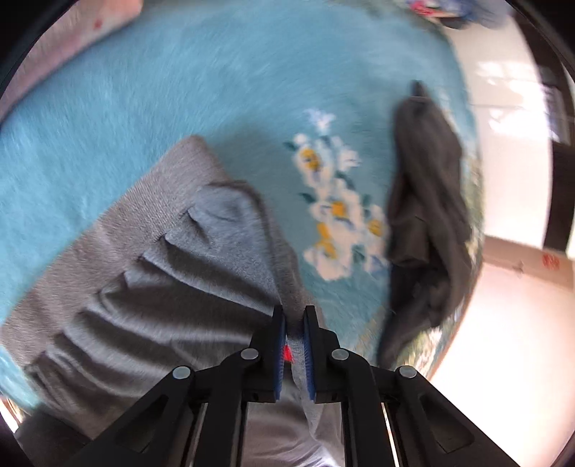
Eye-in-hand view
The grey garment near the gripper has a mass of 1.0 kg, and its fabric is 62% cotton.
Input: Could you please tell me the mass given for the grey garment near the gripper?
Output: 1.0 kg
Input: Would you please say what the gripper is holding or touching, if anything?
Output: A fold of grey fabric.
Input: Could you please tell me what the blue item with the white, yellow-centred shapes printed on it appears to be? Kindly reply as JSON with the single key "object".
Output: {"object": "floral blanket or bedding"}
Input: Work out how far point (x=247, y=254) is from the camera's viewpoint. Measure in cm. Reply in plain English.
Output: The z-distance from the camera to point (x=247, y=254) is 14.3 cm.
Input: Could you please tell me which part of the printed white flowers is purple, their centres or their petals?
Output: Neither; the centres are yellow-orange.
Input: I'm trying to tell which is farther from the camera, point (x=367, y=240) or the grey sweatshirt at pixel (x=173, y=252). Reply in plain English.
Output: Comparing the grey sweatshirt at pixel (x=173, y=252) and point (x=367, y=240), the more distant object is point (x=367, y=240).
